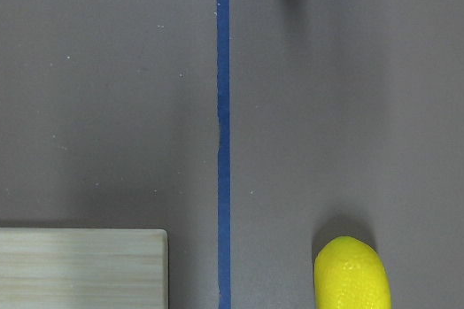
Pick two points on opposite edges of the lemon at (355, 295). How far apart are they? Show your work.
Real size ~ 5.1 cm
Opposite edges: (316, 299), (389, 293)
Size in the image = sqrt((389 - 316)**2 + (299 - 293)**2) = 73 px
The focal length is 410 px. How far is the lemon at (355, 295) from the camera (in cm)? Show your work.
Depth = focal length * real size / size in the image = 410 * 5.1 / 73 = 28.6 cm
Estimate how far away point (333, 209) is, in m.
0.325
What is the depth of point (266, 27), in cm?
32.6
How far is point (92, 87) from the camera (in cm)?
32.9
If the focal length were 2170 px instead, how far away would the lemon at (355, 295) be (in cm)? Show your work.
Depth = focal length * real size / size in the image = 2170 * 5.1 / 73 = 151.6 cm
